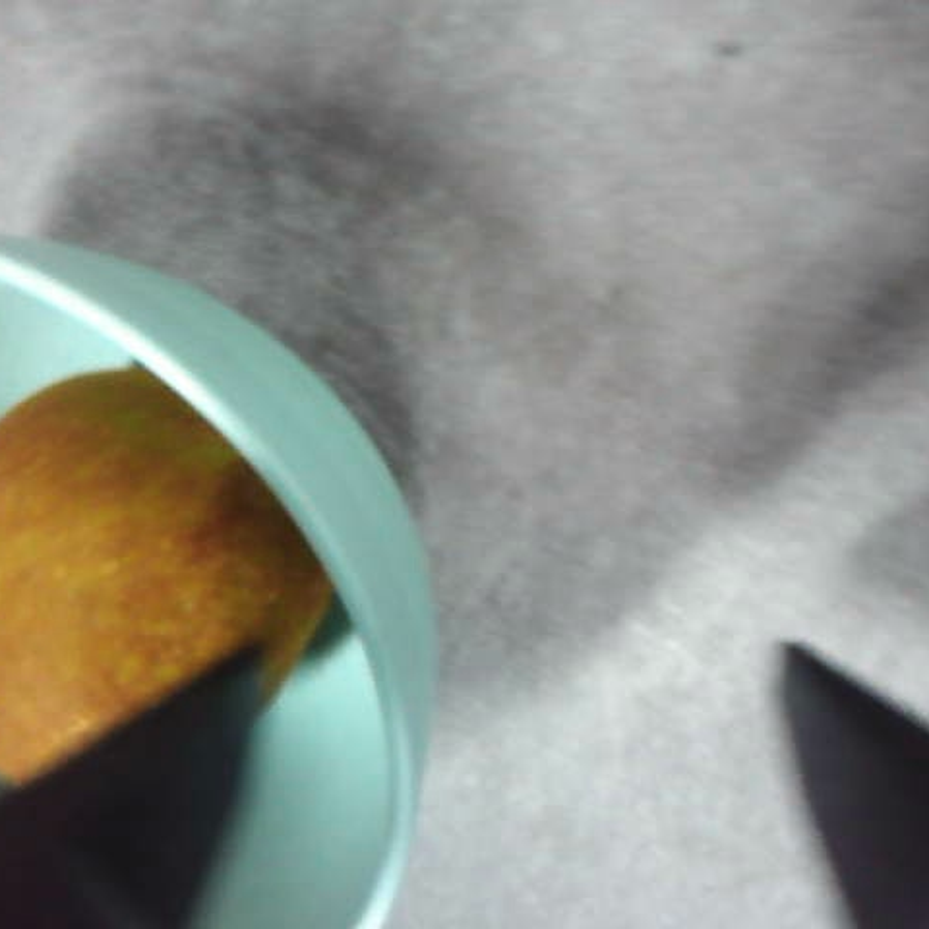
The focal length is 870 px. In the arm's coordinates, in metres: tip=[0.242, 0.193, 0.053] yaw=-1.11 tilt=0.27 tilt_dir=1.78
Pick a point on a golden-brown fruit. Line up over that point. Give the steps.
Golden-brown fruit: at (76, 581)
Going straight down, the gripper lands at: (564, 586)
Error right in the image ≈ -0.050 m
Error up in the image ≈ 0.019 m
Image right, in the arm's axes = (cos(yaw), sin(yaw)) = (cos(-1.11), sin(-1.11)) = (0.445, -0.896)
Image up, in the arm's axes = (-sin(yaw), cos(yaw)) = (0.896, 0.445)
Move = error right × image right + error up × image up = -0.050 × (0.445, -0.896) + 0.019 × (0.896, 0.445) = (-0.005, 0.053) m
Goal = tip + move = (0.242, 0.193) + (-0.005, 0.053) = (0.237, 0.246) m
Distance to move = √((-0.005)² + 0.053²) = 0.053 m
Already lined up (within 0.02 m)? 0.053 ≥ 0.02, so no
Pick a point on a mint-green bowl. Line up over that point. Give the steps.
Mint-green bowl: at (366, 562)
Going straight down, the gripper lands at: (564, 586)
Error right in the image ≈ -0.012 m
Error up in the image ≈ 0.026 m
Image right, in the arm's axes = (cos(yaw), sin(yaw)) = (cos(-1.11), sin(-1.11)) = (0.445, -0.896)
Image up, in the arm's axes = (-sin(yaw), cos(yaw)) = (0.896, 0.445)
Move = error right × image right + error up × image up = -0.012 × (0.445, -0.896) + 0.026 × (0.896, 0.445) = (0.018, 0.022) m
Goal = tip + move = (0.242, 0.193) + (0.018, 0.022) = (0.260, 0.215) m
Distance to move = √(0.018² + 0.022²) = 0.028 m
Already lined up (within 0.02 m)? 0.028 ≥ 0.02, so no
